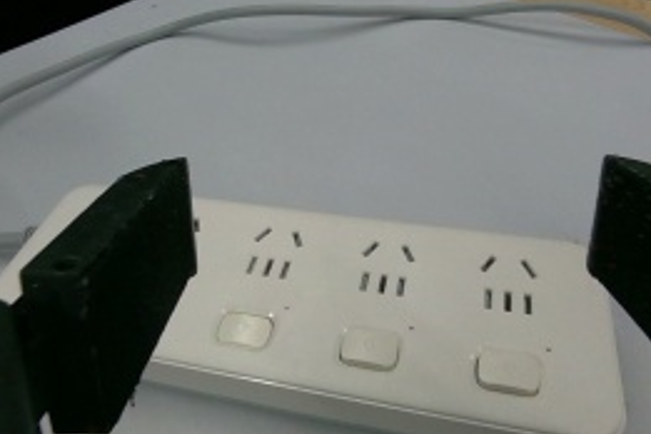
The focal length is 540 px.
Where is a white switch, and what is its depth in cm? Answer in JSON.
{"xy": [510, 370], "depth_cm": 15.9}
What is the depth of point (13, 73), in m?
0.359
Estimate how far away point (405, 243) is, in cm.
19.8
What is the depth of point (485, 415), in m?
0.152
